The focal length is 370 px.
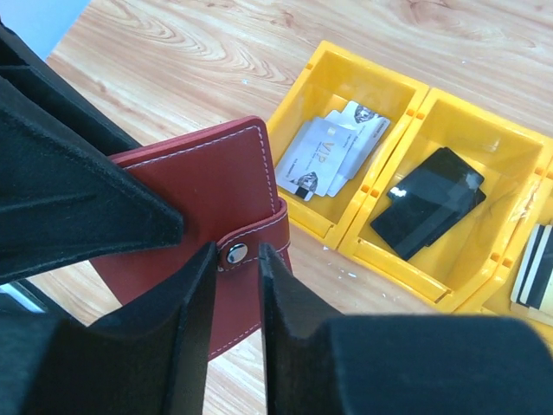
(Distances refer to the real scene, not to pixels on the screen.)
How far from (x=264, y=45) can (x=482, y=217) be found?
0.330m

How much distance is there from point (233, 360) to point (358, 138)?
28.3cm

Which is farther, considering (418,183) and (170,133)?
(170,133)

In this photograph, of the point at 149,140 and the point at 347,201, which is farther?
the point at 149,140

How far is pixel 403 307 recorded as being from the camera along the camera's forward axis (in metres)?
0.393

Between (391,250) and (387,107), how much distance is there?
0.517ft

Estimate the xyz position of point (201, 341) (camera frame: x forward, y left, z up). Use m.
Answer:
(0.099, 0.020, -0.036)

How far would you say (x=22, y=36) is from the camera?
50.1 cm

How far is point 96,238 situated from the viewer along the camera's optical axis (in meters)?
0.119

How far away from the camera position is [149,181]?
121mm

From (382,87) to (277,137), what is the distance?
12.0 cm

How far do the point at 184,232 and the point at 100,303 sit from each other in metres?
0.349

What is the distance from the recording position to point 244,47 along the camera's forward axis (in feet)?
1.599

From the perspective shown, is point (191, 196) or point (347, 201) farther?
point (347, 201)

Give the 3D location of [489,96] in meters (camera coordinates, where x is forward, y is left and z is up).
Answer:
(0.440, -0.244, 0.128)

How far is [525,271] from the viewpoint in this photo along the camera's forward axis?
15.12 inches

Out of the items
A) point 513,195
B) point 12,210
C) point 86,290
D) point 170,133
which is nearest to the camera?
point 12,210

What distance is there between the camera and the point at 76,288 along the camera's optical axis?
0.429 metres

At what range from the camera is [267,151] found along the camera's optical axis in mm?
133

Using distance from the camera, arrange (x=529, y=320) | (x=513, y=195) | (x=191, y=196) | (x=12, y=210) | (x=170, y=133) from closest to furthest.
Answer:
(x=12, y=210), (x=191, y=196), (x=513, y=195), (x=529, y=320), (x=170, y=133)

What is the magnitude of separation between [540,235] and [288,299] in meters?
0.401

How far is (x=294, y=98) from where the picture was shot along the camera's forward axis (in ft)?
1.236

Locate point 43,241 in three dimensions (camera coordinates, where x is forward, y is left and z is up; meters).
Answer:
(0.112, 0.073, -0.011)
